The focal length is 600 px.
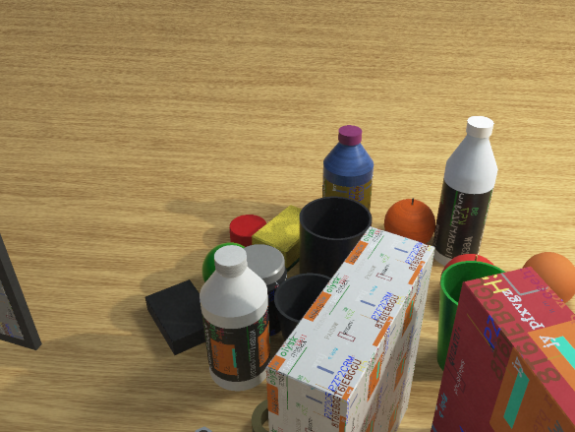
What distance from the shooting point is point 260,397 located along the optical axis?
625mm

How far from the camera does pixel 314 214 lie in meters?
0.73

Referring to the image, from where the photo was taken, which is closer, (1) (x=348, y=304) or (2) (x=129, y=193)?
(1) (x=348, y=304)

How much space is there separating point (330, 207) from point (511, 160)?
1.388ft

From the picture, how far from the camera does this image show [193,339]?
673 millimetres

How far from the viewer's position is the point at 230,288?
0.56 meters

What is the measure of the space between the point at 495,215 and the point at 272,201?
33.4 cm

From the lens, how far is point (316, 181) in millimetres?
950

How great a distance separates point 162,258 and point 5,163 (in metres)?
0.38

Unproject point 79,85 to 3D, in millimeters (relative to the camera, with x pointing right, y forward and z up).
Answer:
(-422, 1246, 266)

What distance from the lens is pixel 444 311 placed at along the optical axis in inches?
23.38

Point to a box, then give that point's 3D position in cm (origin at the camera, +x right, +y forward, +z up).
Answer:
(178, 316), at (-12.3, 68.8, -11.4)

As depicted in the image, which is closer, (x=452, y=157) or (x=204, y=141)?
(x=452, y=157)

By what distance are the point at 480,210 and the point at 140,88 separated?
0.78 meters

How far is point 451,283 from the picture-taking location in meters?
0.62

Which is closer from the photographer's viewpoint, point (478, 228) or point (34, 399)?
point (34, 399)

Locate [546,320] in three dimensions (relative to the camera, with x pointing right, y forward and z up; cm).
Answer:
(18.3, 41.2, -7.3)

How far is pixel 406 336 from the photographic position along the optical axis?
48.1 centimetres

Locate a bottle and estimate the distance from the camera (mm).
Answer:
(235, 322), 571 mm
